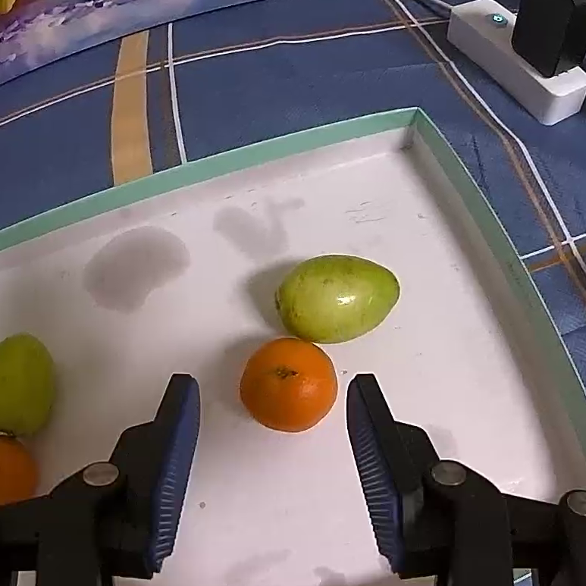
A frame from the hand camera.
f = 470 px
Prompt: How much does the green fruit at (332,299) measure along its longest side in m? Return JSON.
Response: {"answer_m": 0.051}

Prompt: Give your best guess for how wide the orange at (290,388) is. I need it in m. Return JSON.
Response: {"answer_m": 0.037}

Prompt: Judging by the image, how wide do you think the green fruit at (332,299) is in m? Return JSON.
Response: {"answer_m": 0.036}

